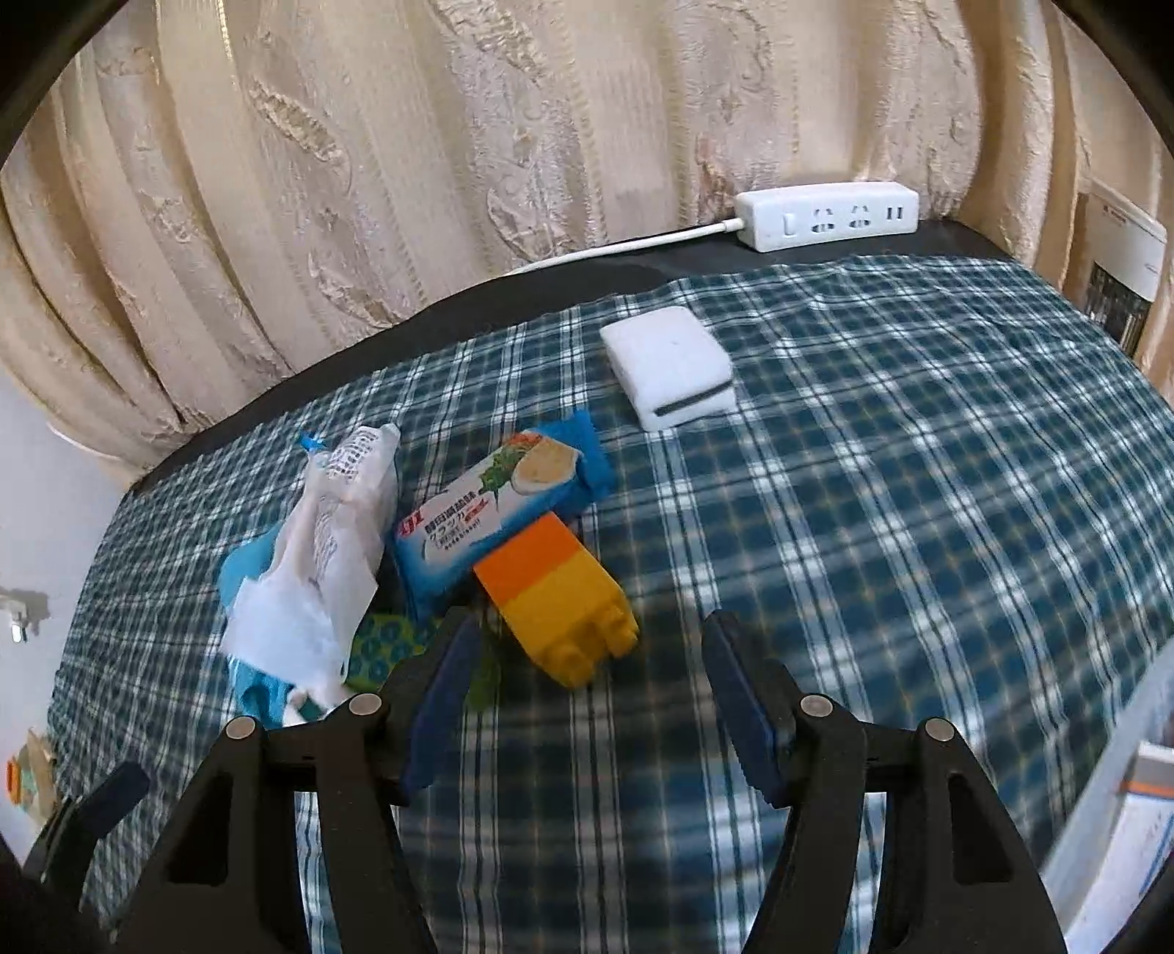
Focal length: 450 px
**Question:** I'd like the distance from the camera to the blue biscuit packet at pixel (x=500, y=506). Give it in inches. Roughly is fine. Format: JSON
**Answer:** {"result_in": 7}

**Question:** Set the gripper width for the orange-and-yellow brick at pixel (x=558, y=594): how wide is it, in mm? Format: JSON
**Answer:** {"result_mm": 33}

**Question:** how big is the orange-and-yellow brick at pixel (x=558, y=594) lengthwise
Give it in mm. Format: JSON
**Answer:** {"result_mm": 49}

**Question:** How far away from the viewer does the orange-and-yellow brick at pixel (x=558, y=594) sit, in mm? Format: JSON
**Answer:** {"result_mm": 126}

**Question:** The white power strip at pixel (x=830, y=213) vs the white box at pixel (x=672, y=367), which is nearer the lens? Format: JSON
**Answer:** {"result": "white box"}

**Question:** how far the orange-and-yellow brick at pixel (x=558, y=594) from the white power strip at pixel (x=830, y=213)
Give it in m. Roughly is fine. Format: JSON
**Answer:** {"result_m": 0.36}

